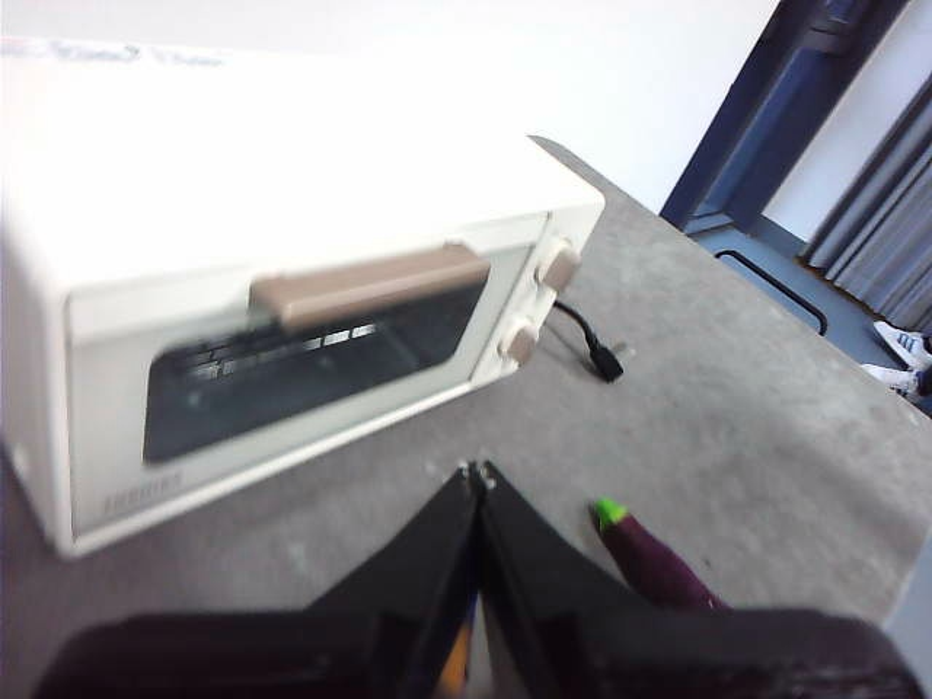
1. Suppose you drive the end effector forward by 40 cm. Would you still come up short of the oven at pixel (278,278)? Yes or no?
no
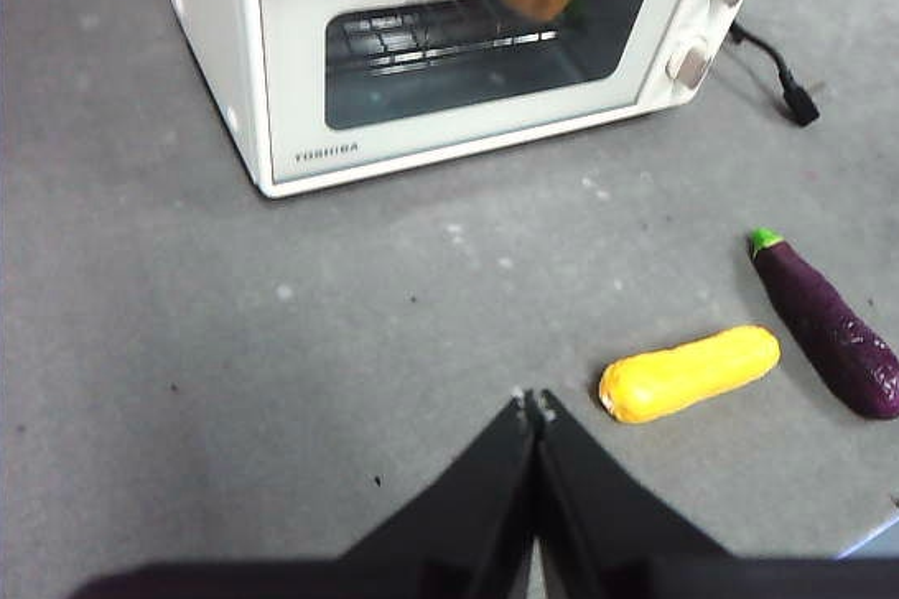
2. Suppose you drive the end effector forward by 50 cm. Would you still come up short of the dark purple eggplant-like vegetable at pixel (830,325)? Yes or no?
no
